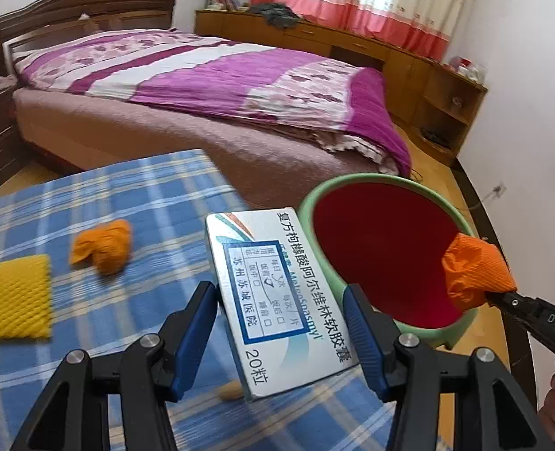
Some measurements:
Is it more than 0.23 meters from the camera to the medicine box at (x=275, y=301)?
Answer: nope
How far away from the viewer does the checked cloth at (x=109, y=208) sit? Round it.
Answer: approximately 28 centimeters
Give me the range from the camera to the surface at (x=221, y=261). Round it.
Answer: approximately 12 centimeters
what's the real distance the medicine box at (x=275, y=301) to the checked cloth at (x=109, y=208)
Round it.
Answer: approximately 26 centimeters
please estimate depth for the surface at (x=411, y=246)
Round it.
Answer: approximately 39 centimeters
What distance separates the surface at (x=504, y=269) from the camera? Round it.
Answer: approximately 18 centimeters
